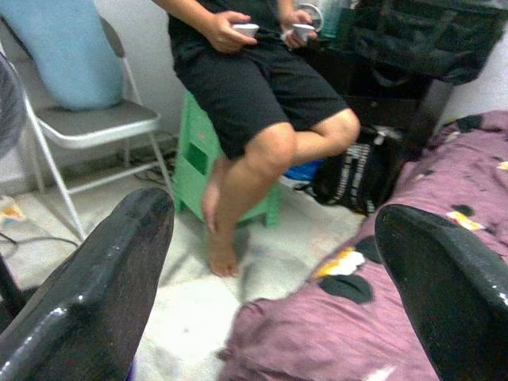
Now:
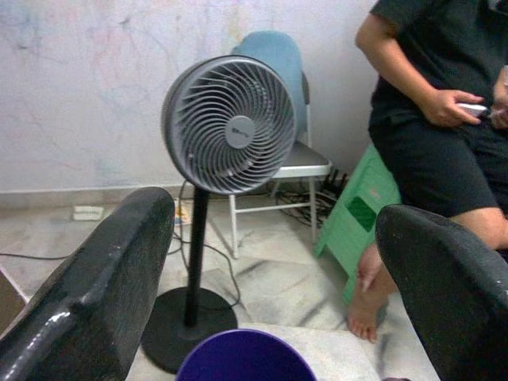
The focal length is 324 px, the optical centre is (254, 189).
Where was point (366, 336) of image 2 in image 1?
[228, 273]
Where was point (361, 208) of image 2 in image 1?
[196, 154]
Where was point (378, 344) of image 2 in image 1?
[240, 276]
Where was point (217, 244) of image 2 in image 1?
[62, 232]
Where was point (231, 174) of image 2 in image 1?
out of view
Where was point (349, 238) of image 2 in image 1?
[195, 186]
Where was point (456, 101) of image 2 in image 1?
[230, 23]
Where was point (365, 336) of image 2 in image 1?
[227, 274]
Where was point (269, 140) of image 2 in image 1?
out of view
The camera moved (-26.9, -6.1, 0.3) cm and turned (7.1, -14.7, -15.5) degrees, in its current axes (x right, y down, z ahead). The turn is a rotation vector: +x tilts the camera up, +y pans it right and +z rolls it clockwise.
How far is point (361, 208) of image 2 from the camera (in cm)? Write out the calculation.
Match in image 1: (196, 154)
Lens distortion: small
Without the rotation = (196, 154) rotated by (-7.1, 14.7, 15.5) degrees = (285, 191)
Parallax in x = 285 - 361 = -76 px
Pixels from centre = 285 - 254 = 31 px
Depth = (focal length * move right - pixels from centre * move ahead) / parallax = (324 * (-26.9) - 31 * 0.3) / (-76) = (-8715.6 - 9.3) / (-76) = -8724.9 / (-76) = 114.8 cm
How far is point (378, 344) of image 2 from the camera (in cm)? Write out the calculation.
Match in image 1: (240, 276)
Lens distortion: small
Without the rotation = (240, 276) rotated by (-7.1, 14.7, 15.5) degrees = (294, 326)
Parallax in x = 294 - 378 = -84 px
Pixels from centre = 294 - 254 = 40 px
Depth = (focal length * move right - pixels from centre * move ahead) / parallax = (324 * (-26.9) - 40 * 0.3) / (-84) = (-8715.6 - 12) / (-84) = -8727.6 / (-84) = 103.9 cm
